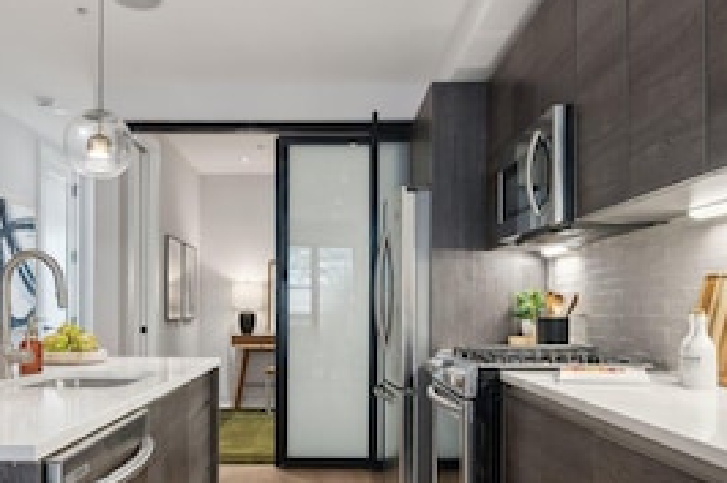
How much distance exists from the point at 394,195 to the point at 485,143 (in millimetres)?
570

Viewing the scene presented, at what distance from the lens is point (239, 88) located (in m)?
5.02

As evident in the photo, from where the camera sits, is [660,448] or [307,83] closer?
[660,448]

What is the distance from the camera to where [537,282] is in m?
4.28

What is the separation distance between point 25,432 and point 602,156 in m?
1.90

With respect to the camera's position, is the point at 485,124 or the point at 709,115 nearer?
the point at 709,115

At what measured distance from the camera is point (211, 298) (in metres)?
8.09

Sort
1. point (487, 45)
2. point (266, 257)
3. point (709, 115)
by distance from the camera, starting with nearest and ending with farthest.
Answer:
point (709, 115) < point (487, 45) < point (266, 257)

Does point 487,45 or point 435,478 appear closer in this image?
point 435,478

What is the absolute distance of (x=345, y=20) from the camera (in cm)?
398

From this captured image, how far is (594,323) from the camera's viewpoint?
3.40 meters

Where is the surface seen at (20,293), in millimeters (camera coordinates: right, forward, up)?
(-2811, 5903, -437)

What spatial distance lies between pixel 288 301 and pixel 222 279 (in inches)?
126

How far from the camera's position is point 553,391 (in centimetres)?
211

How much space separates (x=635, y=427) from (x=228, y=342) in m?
6.81

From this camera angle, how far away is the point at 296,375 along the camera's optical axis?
16.8 ft

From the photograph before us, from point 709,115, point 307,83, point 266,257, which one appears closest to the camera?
point 709,115

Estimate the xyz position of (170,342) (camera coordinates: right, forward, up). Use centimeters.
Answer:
(-185, 695, -98)

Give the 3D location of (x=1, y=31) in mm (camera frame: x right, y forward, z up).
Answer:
(-1995, 4079, 1137)

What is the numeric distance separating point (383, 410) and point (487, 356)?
90.4 inches

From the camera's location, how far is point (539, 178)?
2998 millimetres

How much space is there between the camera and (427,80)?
5.00m

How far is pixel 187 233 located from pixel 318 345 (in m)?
2.99
